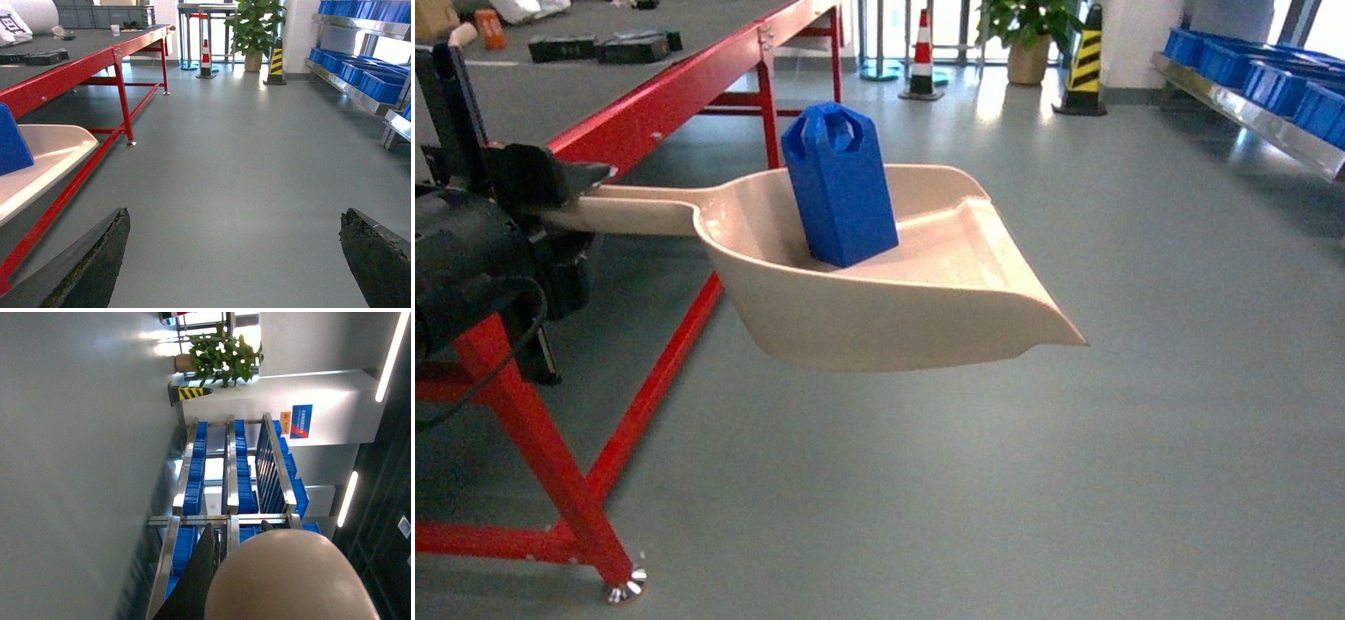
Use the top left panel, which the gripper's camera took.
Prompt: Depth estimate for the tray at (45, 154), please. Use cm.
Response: 33.6 centimetres.

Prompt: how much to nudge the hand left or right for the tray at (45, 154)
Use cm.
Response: Left by 23.0 centimetres.

